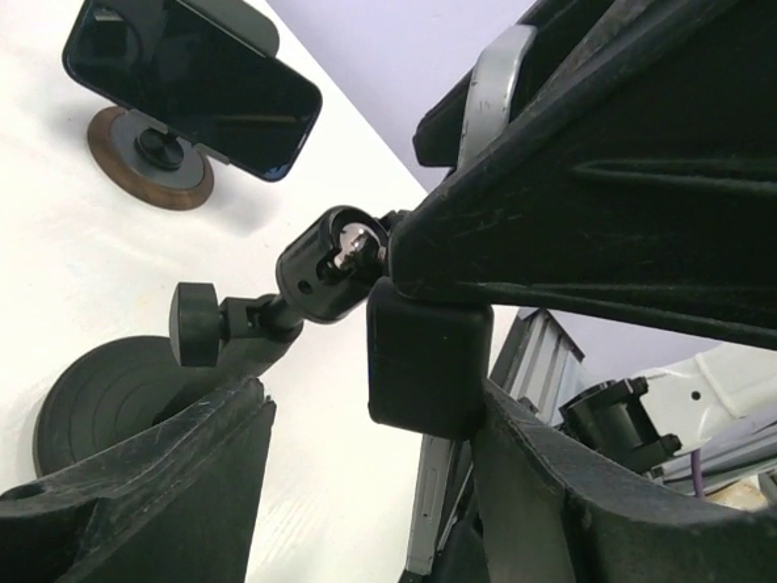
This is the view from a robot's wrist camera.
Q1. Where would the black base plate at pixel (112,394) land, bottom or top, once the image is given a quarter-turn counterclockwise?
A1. bottom

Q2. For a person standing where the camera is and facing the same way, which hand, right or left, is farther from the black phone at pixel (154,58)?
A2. right

